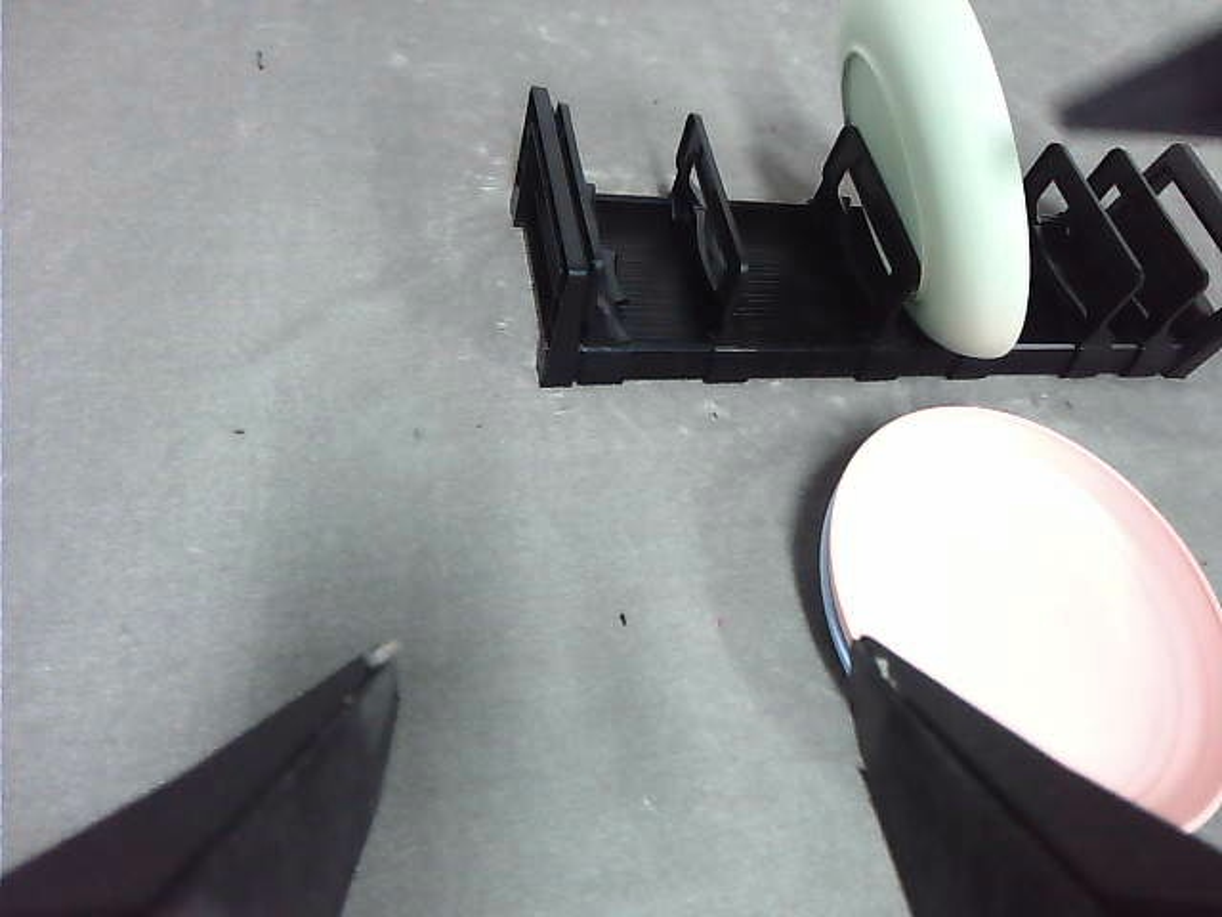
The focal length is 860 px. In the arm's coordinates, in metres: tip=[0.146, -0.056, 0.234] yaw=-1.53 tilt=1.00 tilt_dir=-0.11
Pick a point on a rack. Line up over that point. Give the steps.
Rack: at (652, 287)
Where the gripper would land: (490, 916)
Error right in the picture ≈ 0.057 m
Error up in the picture ≈ 0.295 m
Picture right, in the arm's axes = (cos(yaw), sin(yaw)) = (cos(-1.53), sin(-1.53)) = (0.041, -0.999)
Picture up, in the arm's axes = (-sin(yaw), cos(yaw)) = (0.999, 0.041)
Move = error right · picture right + error up · picture up = 0.057 · (0.041, -0.999) + 0.295 · (0.999, 0.041) = (0.297, -0.045) m
New position = tip + move = (0.146, -0.056) + (0.297, -0.045) = (0.443, -0.101) m
Length of the move = √(0.297² + (-0.045)²) = 0.300 m
Lined up before moving (within 0.02 m)? 0.300 ≥ 0.02, so no
